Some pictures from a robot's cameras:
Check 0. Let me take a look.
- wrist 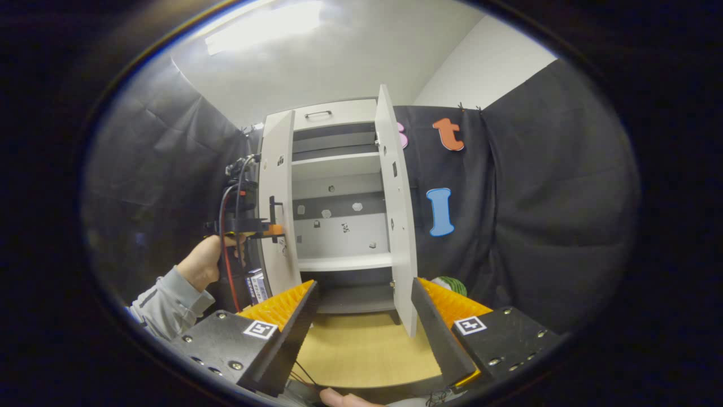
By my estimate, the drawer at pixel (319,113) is 627 mm from the camera.
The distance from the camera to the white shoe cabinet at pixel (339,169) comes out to 774 mm.
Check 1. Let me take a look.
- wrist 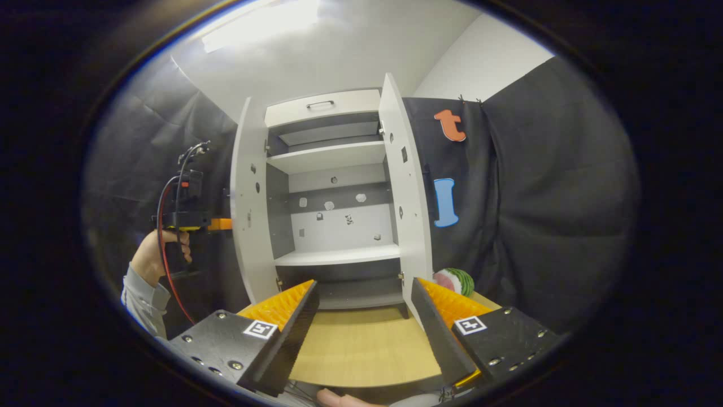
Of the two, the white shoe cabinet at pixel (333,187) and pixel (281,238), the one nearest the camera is pixel (281,238).
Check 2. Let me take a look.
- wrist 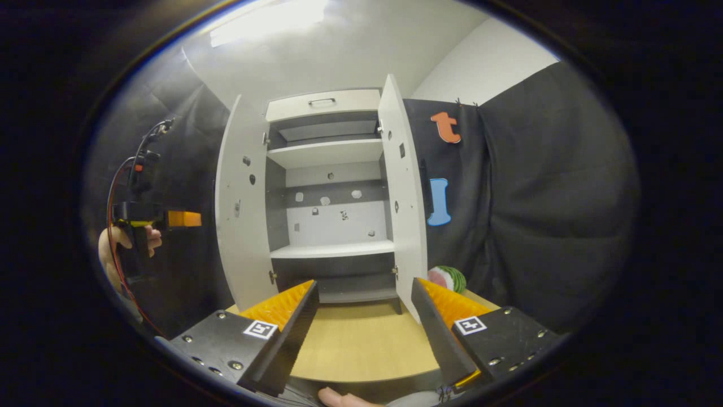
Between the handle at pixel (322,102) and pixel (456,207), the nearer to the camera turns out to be the handle at pixel (322,102).
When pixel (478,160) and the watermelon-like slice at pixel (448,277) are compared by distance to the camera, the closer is the watermelon-like slice at pixel (448,277).
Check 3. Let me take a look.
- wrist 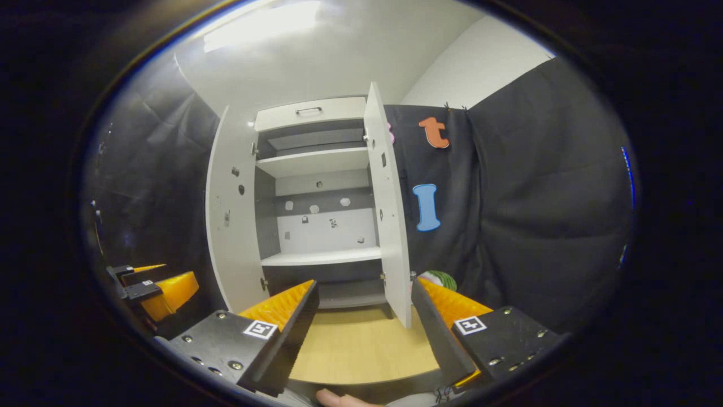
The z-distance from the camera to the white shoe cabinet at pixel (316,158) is 678 mm.
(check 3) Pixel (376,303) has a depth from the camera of 621 mm.
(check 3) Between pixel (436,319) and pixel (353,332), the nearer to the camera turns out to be pixel (436,319).
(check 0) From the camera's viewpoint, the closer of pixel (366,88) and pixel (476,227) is pixel (476,227).
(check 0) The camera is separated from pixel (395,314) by 616 mm.
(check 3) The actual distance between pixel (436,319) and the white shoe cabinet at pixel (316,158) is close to 704 mm.
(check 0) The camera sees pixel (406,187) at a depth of 377 mm.
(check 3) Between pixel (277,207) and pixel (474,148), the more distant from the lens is pixel (474,148).
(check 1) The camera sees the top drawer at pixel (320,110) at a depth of 589 mm.
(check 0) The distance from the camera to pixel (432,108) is 1010 mm.
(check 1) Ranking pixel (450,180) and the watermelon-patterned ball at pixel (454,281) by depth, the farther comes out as pixel (450,180).
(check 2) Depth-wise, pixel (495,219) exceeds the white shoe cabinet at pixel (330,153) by 232 mm.
